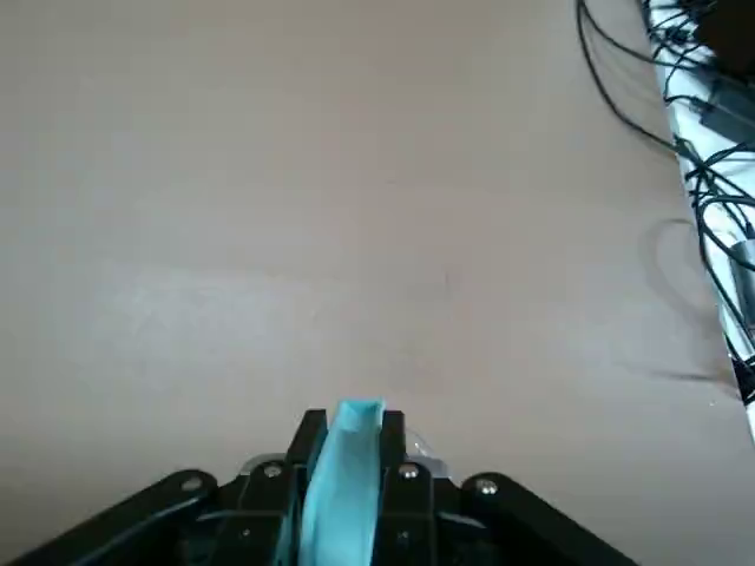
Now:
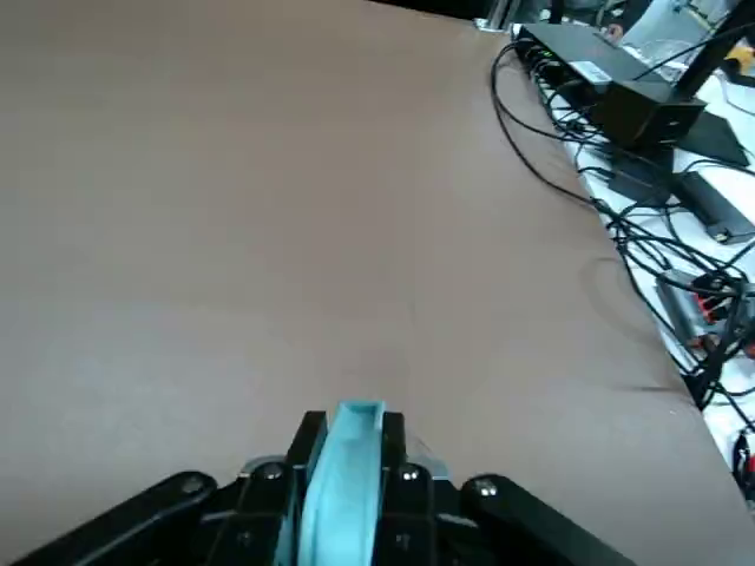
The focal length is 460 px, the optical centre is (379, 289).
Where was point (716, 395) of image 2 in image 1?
out of view
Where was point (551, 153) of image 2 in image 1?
[637, 79]
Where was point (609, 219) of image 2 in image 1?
[691, 167]
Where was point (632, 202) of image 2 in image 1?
[728, 145]
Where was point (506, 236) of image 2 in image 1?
[564, 192]
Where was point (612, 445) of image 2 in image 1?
[638, 435]
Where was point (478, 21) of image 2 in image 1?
out of view
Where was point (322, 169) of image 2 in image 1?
[365, 108]
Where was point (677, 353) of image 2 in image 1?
[735, 336]
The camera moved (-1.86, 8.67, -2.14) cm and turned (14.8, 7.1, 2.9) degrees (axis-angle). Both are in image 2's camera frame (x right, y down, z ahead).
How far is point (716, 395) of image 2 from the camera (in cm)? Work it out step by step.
In image 1: out of view, so can't triangulate
Depth ≈ 49.0 cm
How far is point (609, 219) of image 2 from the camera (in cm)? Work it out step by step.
In image 1: (691, 167)
Lens distortion: small
With the camera's turn undone = (691, 167) rotated by (-14.8, -7.1, -2.9) degrees = (602, 280)
Disparity in y = 280 - 219 = 61 px
Pixels from centre = 280 - 289 = -9 px
Depth = (focal length × move down - pixels from centre × move ahead) / disparity = (460 × 8.67 - (-9) × (-2.14)) / 61 = (3988.2 - 19.26) / 61 = 3968.94 / 61 = 65.1 cm
